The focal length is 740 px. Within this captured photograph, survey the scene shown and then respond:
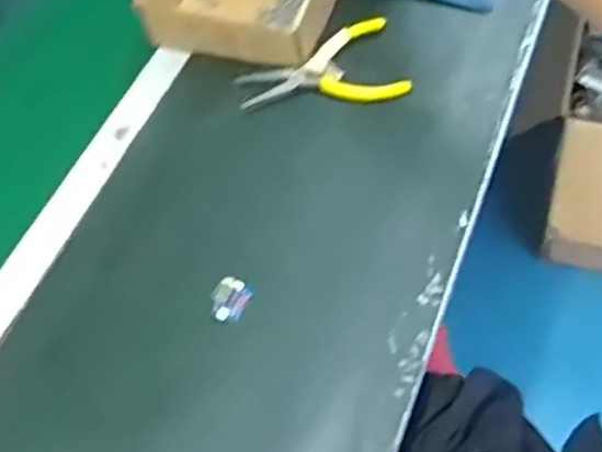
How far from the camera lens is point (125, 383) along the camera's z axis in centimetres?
52.4

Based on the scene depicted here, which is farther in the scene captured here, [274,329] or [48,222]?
[48,222]

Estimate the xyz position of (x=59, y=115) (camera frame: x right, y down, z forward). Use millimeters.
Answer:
(-256, -119, 809)

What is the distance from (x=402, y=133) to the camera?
0.638 m

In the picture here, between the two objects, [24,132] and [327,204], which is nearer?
[327,204]

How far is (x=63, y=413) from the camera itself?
0.508 metres

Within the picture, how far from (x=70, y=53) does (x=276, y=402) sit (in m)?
0.491

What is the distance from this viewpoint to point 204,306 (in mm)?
567

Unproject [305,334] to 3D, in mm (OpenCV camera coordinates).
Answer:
(4, 78, 553)

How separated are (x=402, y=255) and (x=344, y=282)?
0.049 meters

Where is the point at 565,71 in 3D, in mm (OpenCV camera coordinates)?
(391, -227, 1051)

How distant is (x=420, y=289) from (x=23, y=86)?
49.3 cm

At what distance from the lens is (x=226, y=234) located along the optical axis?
0.590m

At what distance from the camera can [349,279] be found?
0.568 meters

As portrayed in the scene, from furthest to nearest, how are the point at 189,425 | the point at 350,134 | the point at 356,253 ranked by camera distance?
1. the point at 350,134
2. the point at 356,253
3. the point at 189,425

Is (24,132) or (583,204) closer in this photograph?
(24,132)

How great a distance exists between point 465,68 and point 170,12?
0.919 feet

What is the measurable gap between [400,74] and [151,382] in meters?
0.348

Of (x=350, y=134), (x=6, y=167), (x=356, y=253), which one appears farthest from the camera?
(x=6, y=167)

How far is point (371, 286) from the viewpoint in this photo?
0.561 m

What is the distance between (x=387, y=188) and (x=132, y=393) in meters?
0.246

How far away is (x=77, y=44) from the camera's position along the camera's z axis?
834 mm

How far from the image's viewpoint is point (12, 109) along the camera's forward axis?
0.794 metres
